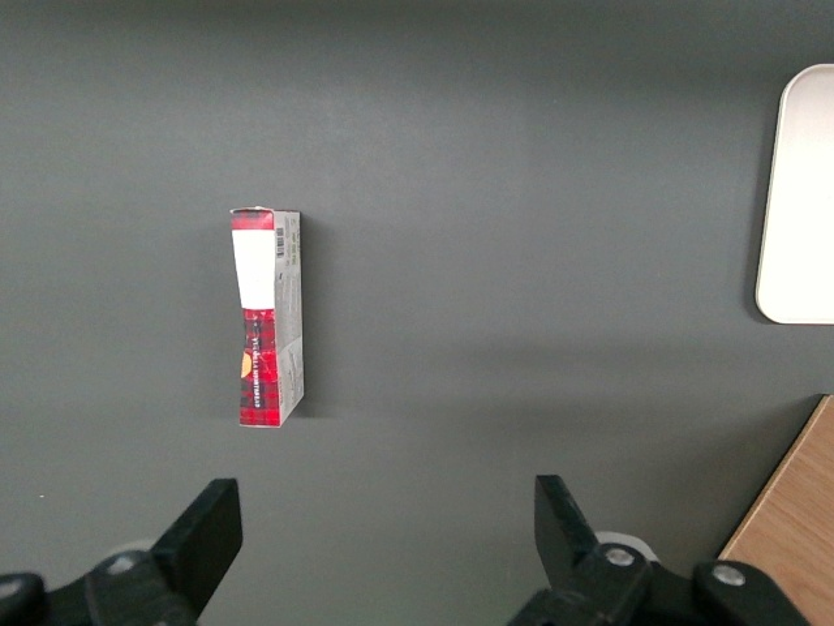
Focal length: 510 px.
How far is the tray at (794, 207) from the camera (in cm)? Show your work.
Actual span: about 25.3 cm
Opposite edges: (794, 77), (794, 324)
Apparent span = 324 - 77 = 247 px
Depth = focal length * actual span / apparent span = 510 * 25.3 / 247 = 52.2 cm
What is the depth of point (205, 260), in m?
0.541
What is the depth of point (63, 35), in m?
0.498
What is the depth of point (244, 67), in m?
0.505
